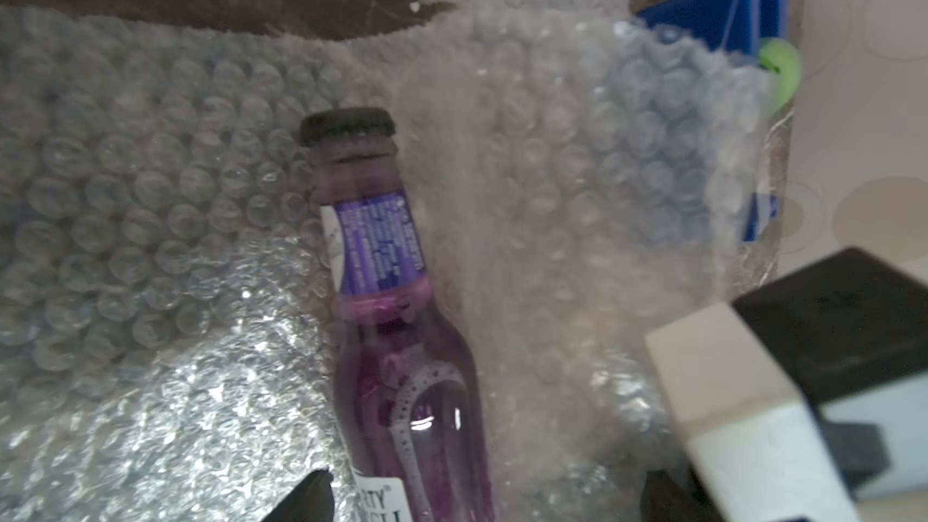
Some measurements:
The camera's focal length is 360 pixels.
The left/right displacement of the purple bottle relative to the tool tip is 2.5 cm to the left.
The bubble wrap located at (156,331) lies roughly 11.2 cm from the fingertips.
The up/down offset of the purple bottle from the tool axis, in the gripper frame, is 1.3 cm up.
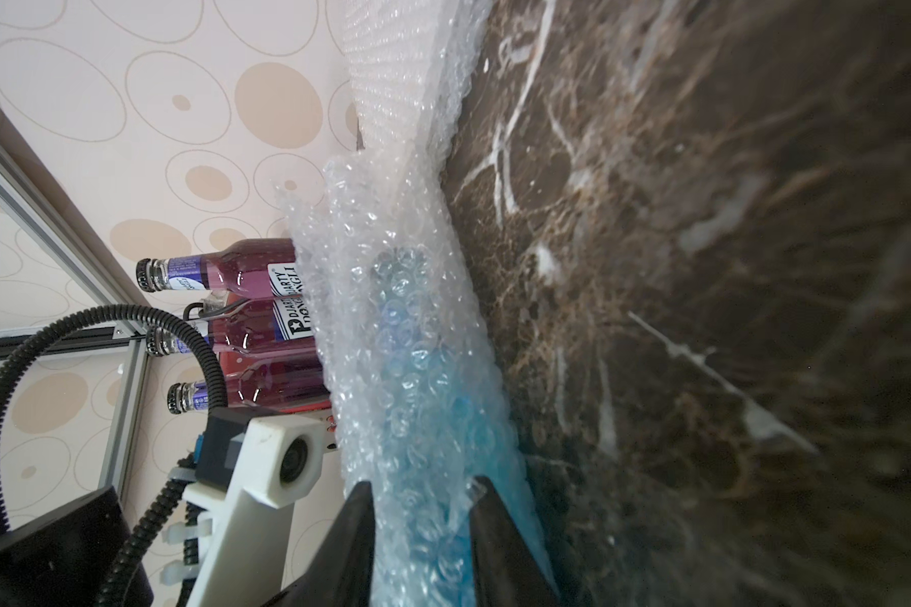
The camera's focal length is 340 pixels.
The left/right displacement of the bottle located at (252,269) relative to the tool tip is 15.7 cm to the left.
The bubble wrap sheet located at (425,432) lies roughly 2.0 cm from the fingertips.
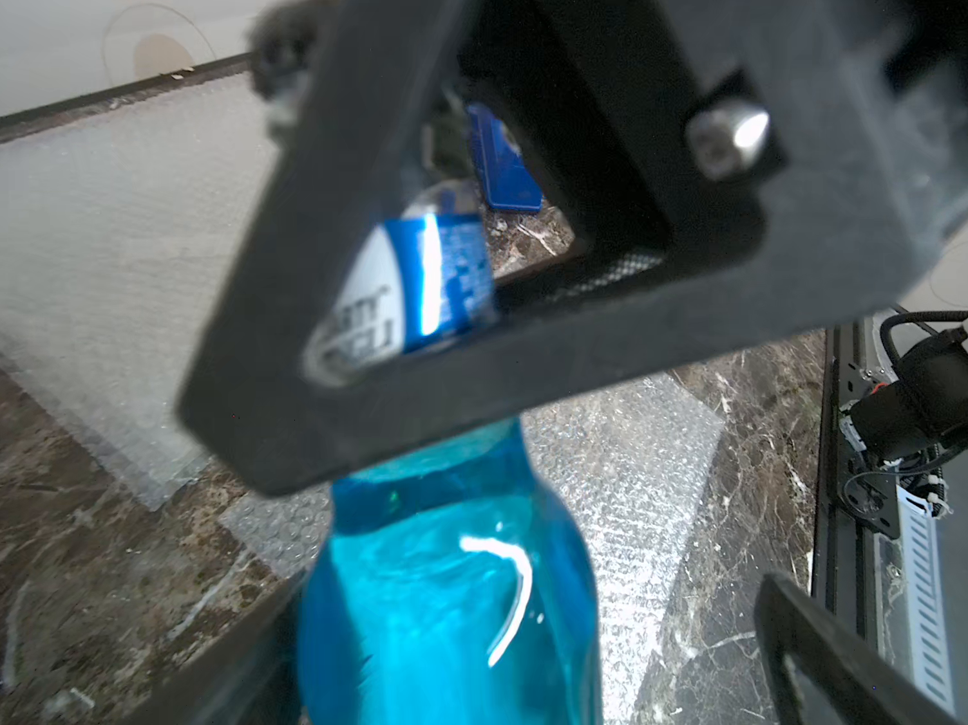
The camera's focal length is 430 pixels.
The left/right displacement of the bubble wrap located at (87,223) relative to the tool tip is 30.9 cm to the left.
